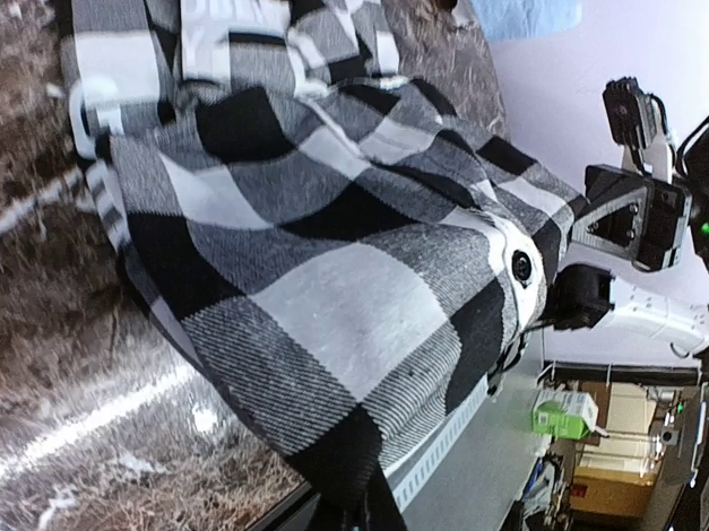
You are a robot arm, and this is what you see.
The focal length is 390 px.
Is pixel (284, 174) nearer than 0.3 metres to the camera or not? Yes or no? Yes
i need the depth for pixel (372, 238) 0.12 metres
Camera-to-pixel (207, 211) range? 0.12 metres
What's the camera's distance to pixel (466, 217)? 0.15 metres
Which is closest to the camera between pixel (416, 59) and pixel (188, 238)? Pixel (188, 238)
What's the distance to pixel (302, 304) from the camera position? 0.09 metres
